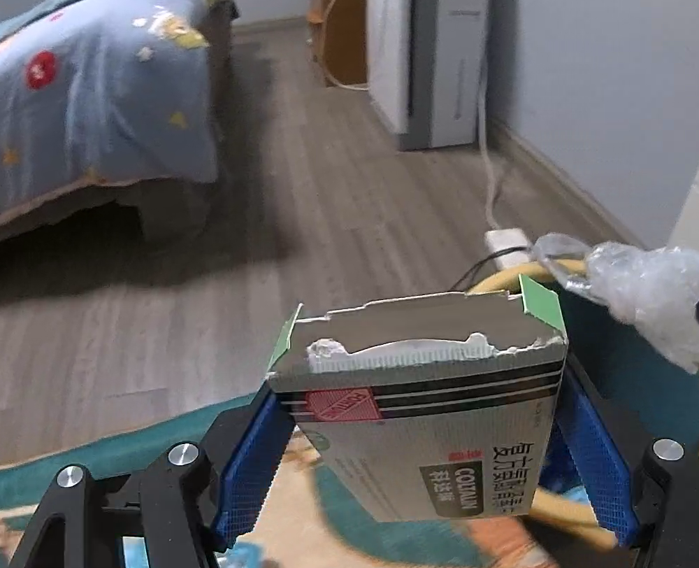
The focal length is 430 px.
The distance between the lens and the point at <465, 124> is 110.1cm.
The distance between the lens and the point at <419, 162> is 108.1cm.
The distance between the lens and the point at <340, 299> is 74.7cm.
